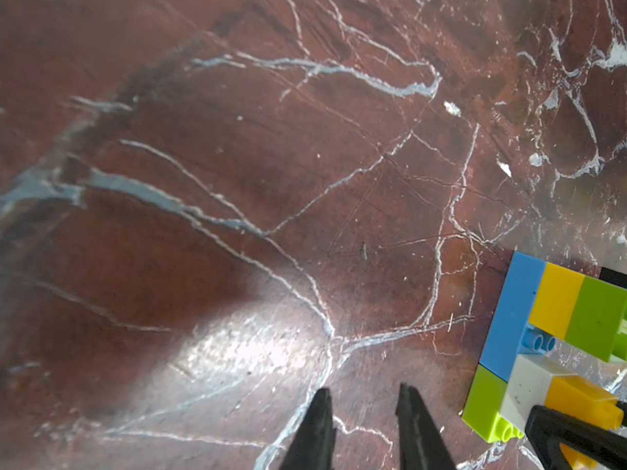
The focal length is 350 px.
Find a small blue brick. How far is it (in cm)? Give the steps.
Position in the image: (525, 272)
Opposite edges: (494, 373), (532, 257)
Apparent span = √((532 − 494)² + (373 − 257)²) = 122 px
Real span ≈ 6.3 cm
Distance = focal length × real span / apparent span = 350 × 6.3 / 122 = 18.1 cm
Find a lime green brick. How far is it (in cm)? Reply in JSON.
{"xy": [481, 414], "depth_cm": 19.0}
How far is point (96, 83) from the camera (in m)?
0.08
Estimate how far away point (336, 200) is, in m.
0.13
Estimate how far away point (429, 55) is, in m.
0.14
